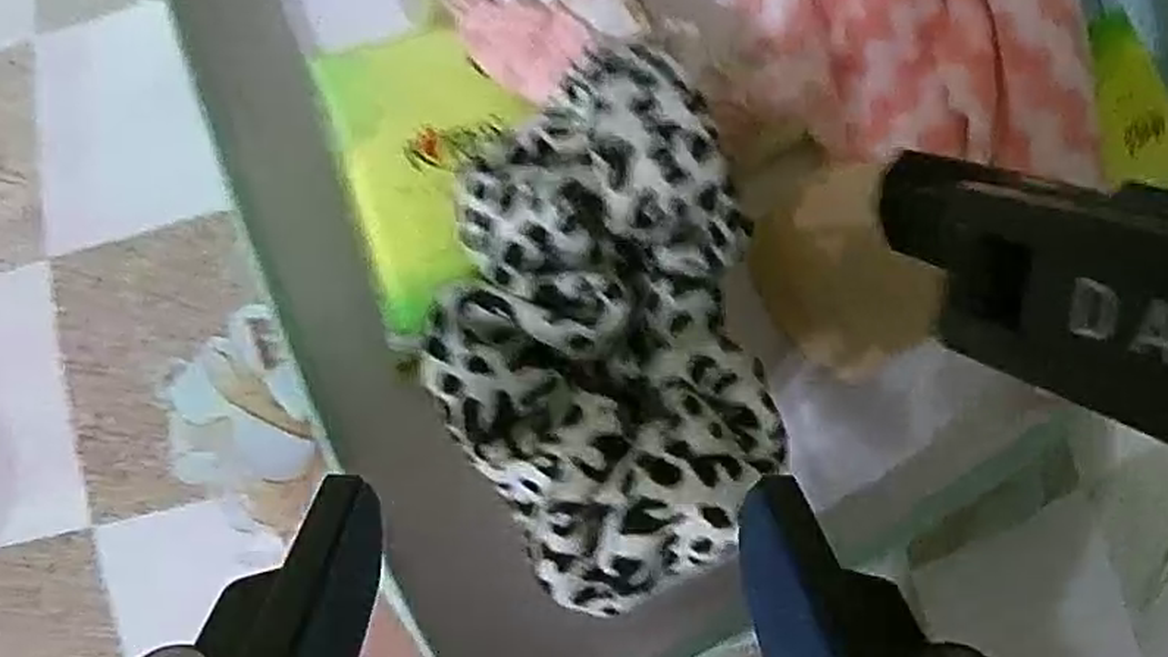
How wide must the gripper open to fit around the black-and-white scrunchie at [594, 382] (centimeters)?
I'd estimate 5.7 centimeters.
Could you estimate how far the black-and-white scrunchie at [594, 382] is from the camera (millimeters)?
The black-and-white scrunchie at [594, 382] sits about 154 millimeters away.
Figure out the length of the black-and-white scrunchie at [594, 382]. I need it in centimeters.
Around 8.0 centimeters long.
